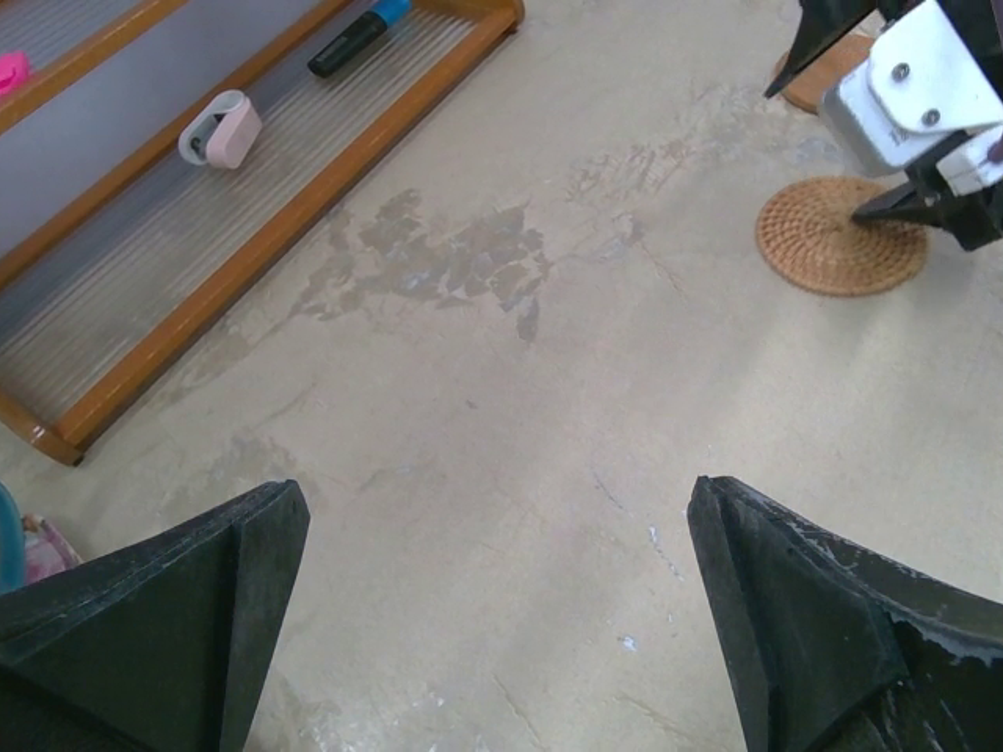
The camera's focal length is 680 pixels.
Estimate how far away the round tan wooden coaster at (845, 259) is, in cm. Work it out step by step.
Real size ≈ 10.1 cm
Edges: (756, 236), (926, 236)
Size in pixels = 926 − 756 = 170 px
Depth = focal length × real size / size in pixels = 680 × 10.1 / 170 = 40.4 cm
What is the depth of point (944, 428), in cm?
34.2
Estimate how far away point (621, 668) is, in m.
0.306
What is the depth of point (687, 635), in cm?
30.9
